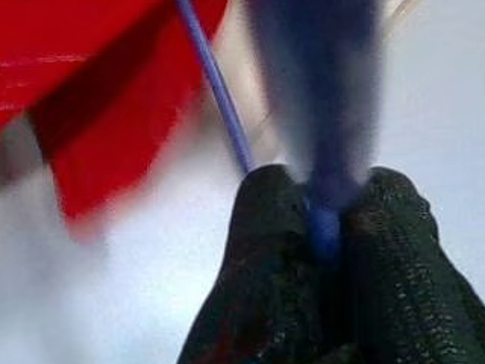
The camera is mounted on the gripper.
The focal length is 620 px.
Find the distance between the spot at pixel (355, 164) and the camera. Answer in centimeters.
Approx. 7.4 centimeters.
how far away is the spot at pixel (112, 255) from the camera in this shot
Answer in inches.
Approx. 8.6 inches.
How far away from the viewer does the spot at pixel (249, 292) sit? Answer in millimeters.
Approx. 67 millimeters.
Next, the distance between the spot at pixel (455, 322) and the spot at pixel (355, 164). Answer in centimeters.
Approx. 2.2 centimeters.
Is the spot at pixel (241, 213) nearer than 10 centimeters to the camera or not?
Yes.
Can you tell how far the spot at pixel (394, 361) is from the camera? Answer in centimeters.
Approx. 5.9 centimeters.
